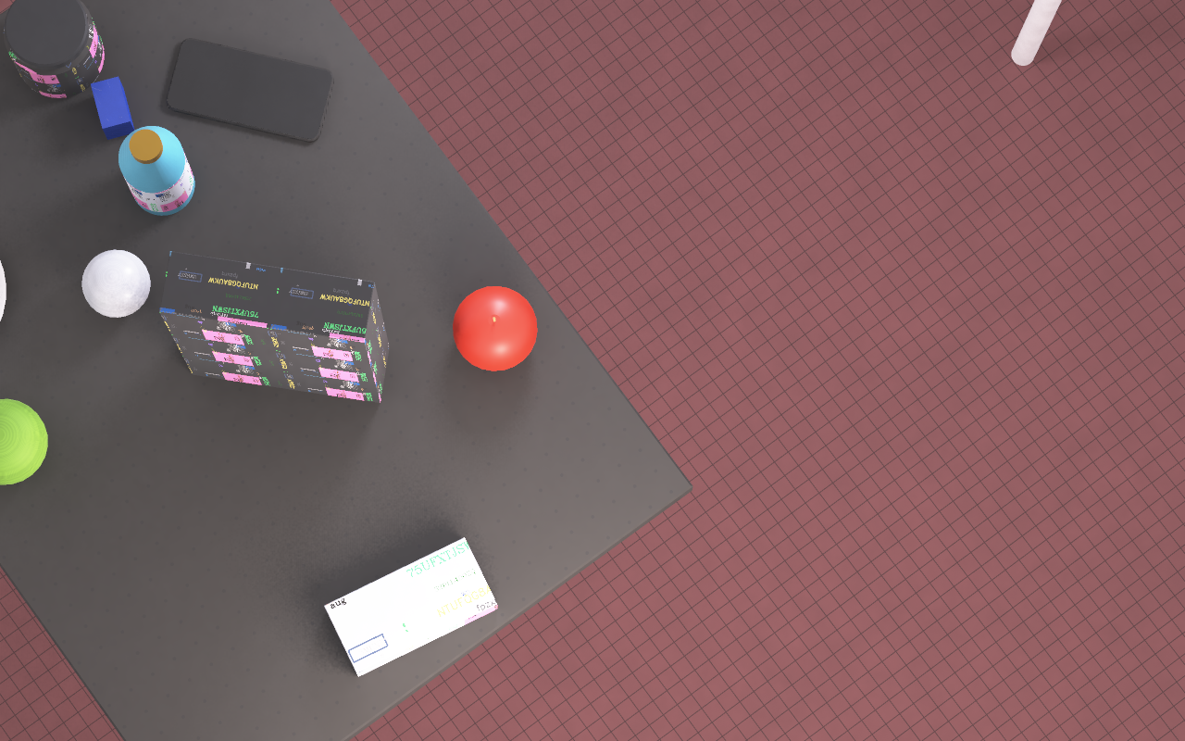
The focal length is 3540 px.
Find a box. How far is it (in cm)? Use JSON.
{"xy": [411, 607], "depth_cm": 331.4}
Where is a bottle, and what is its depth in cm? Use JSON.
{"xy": [156, 170], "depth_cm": 330.1}
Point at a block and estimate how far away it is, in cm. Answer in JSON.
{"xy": [112, 107], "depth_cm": 339.8}
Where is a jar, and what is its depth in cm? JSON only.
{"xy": [54, 45], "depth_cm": 334.3}
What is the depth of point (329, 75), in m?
3.44
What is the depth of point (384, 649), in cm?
330.6
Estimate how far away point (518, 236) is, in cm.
421.3
